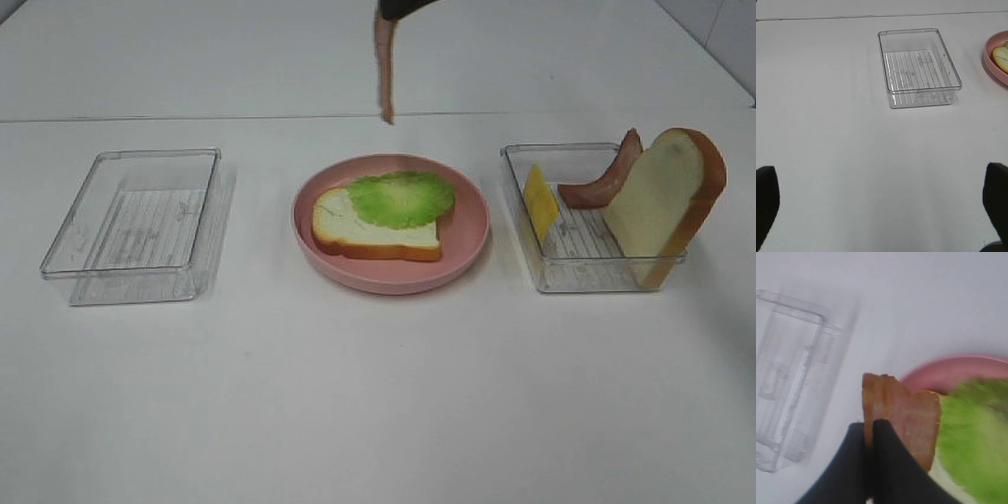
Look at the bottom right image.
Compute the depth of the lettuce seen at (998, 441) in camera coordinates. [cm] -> 34.8cm
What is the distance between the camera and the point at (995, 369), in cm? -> 37.1cm
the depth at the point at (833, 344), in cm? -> 43.4cm
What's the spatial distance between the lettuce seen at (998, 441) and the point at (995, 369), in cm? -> 6.5cm
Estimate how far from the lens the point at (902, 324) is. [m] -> 0.412m
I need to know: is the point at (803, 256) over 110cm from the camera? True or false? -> false
